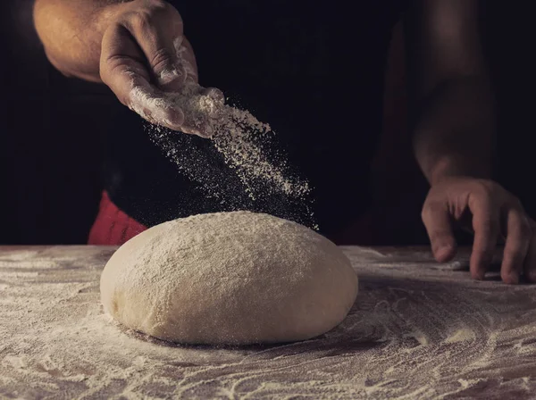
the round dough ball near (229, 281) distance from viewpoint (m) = 0.90
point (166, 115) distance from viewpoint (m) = 0.96
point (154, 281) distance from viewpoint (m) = 0.92
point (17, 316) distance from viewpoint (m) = 0.96
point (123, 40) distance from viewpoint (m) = 1.01
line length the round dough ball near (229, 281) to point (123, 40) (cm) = 30
